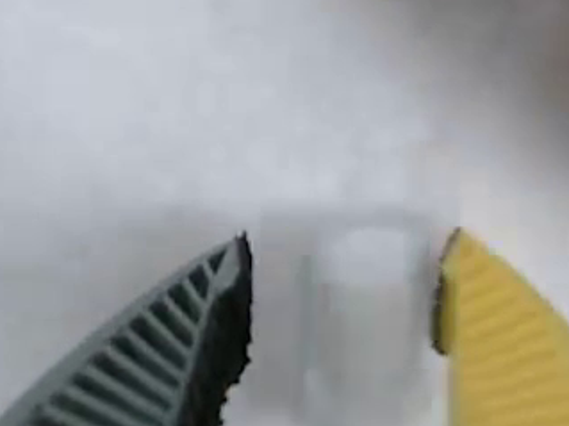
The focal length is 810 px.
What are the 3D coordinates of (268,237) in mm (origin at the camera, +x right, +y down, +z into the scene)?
(-3, 4, 132)

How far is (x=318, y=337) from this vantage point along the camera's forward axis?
14.3 cm

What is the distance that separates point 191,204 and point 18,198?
0.090ft

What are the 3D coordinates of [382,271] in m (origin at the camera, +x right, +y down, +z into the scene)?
(0.016, 0.010, 0.136)

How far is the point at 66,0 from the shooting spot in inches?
4.55

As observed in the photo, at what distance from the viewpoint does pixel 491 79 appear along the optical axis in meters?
0.118

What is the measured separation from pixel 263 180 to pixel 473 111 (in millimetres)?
34

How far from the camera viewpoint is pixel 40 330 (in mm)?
142

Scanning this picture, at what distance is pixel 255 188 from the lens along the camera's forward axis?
0.127 metres

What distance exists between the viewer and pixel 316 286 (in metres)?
0.138

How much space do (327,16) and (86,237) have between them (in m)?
0.053

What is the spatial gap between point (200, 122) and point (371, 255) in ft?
0.120

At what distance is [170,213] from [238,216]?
1.1 cm

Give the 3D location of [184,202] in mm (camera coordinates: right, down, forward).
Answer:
(-16, -2, 129)

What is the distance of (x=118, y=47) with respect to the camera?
11.8 cm

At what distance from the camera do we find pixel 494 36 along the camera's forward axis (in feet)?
0.376

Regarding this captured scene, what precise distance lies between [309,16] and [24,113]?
1.81 inches

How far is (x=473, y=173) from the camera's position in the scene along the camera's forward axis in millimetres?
125
